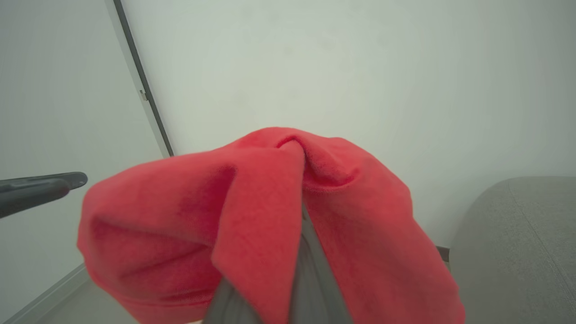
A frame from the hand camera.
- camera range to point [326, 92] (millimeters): 532
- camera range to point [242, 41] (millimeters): 560
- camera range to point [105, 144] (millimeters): 661
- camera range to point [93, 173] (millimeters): 641
